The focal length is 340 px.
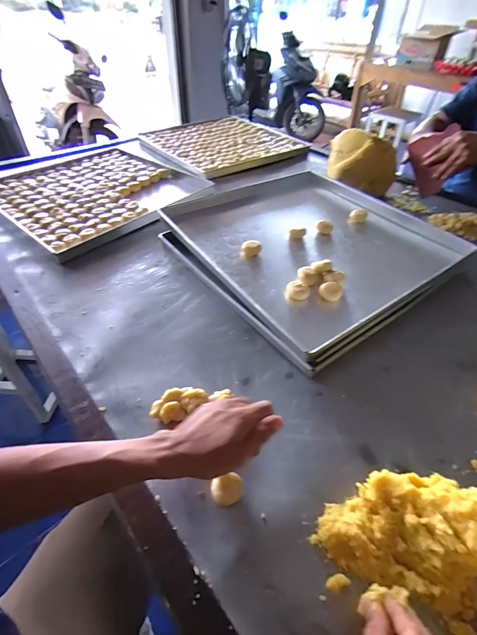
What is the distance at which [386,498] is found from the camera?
364mm

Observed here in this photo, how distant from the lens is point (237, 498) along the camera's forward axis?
39.6 centimetres

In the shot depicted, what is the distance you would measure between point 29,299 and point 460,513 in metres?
0.732

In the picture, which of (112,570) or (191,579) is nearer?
(191,579)

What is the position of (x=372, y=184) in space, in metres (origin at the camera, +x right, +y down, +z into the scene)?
(0.402, -0.401, 0.996)

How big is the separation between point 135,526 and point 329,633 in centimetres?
22.0

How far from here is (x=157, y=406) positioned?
473mm

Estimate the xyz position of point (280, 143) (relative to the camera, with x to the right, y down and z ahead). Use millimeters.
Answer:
(164, -691, 1306)

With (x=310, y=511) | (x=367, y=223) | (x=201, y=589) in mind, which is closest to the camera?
(x=201, y=589)

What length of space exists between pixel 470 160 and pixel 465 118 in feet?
1.339

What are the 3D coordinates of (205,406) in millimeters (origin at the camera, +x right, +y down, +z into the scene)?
(-39, 107, 410)

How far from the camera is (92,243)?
0.785m

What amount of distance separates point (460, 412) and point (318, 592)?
1.052ft

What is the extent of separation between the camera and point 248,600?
0.349 m

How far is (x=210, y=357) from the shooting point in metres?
0.577

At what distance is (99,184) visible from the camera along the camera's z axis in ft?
3.339

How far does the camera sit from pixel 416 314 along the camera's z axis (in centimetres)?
61.7

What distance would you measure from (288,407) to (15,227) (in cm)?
85.4

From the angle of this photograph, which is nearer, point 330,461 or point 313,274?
point 330,461

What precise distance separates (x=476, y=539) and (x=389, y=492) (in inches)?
3.08

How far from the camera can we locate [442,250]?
0.715 m

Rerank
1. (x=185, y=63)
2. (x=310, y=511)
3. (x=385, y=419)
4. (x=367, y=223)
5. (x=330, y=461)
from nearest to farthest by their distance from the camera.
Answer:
(x=310, y=511), (x=330, y=461), (x=385, y=419), (x=367, y=223), (x=185, y=63)

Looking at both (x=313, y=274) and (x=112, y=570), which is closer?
(x=112, y=570)
